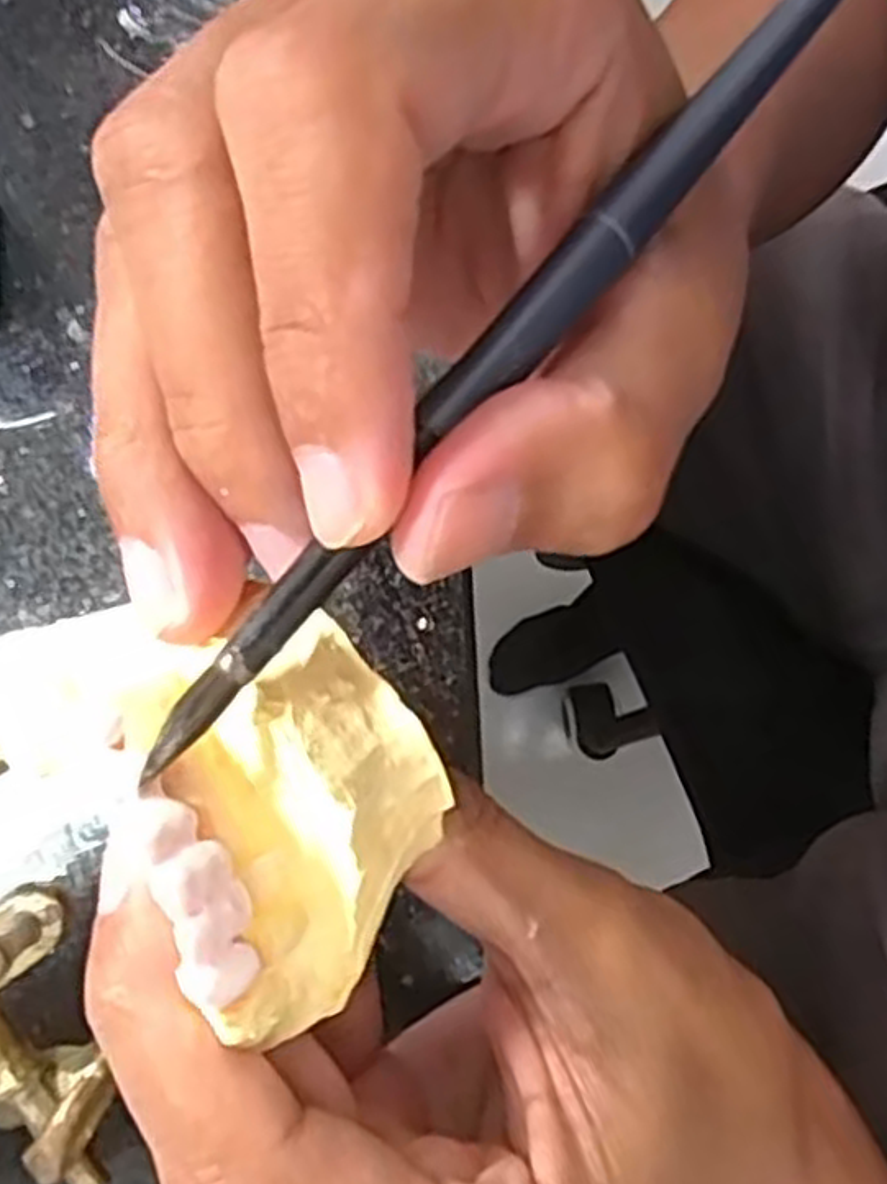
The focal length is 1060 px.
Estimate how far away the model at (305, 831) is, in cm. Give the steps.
Edges: (305, 625), (305, 1032)
Physical size ~ 4.7 cm
Size in the image = 1032 - 625 = 407 px
Depth = focal length * physical size / size in the image = 1060 * 4.7 / 407 = 12.2 cm
